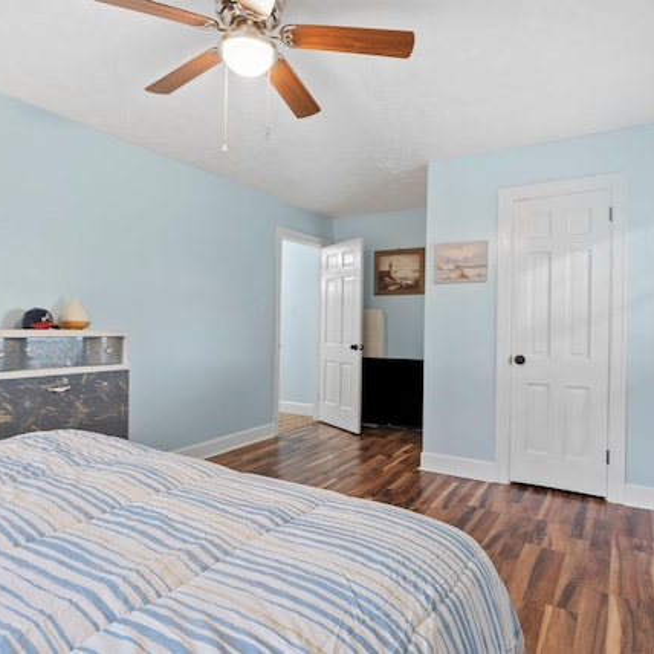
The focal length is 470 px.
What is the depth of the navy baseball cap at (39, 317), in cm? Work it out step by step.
Edge pixels: (20, 325), (57, 325)
Actual size ≈ 22.0 cm
Size in the image = 57 - 20 = 37 px
Distance from the camera = focal length × actual size / size in the image = 470 × 22.0 / 37 = 279.5 cm
